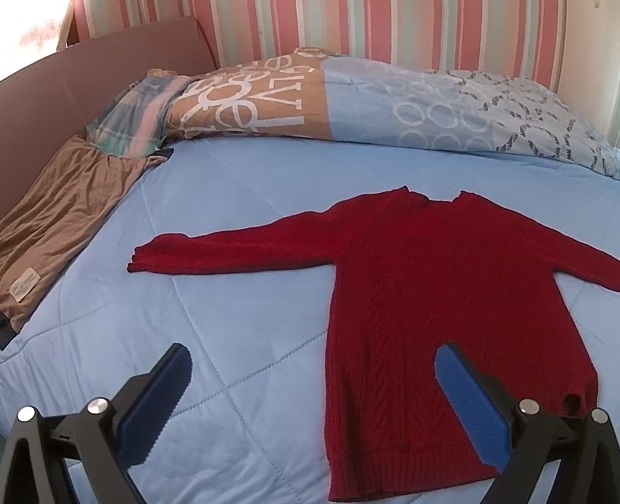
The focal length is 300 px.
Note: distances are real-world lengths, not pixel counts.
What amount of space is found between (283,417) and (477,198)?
0.552 metres

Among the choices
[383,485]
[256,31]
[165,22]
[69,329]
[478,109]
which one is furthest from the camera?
[256,31]

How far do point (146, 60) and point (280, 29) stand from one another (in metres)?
0.791

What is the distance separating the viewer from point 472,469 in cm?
20.6

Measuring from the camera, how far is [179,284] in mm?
442

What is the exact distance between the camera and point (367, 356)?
328 millimetres

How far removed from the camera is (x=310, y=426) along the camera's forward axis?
0.274 m

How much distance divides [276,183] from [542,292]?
0.582 metres

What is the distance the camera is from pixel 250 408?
11.65 inches

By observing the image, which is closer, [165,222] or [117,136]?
[165,222]

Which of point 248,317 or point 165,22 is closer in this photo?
point 248,317

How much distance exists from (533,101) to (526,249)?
0.871 meters

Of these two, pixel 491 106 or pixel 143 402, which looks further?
pixel 491 106

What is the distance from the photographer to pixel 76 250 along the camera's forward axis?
0.518 metres

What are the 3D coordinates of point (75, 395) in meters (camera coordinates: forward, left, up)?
(0.291, 0.339, -0.205)

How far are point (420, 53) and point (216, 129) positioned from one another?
4.121ft

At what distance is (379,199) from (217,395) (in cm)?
44.5

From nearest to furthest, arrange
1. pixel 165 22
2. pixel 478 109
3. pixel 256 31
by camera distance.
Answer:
pixel 478 109
pixel 165 22
pixel 256 31

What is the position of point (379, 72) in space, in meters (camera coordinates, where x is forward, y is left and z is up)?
(0.962, -0.263, 0.682)

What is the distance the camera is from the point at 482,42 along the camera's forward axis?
117.2 cm

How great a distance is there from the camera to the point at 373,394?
29.3cm

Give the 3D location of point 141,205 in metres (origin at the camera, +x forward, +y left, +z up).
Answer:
(0.647, 0.415, 0.115)

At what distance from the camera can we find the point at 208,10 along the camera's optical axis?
4.326 ft
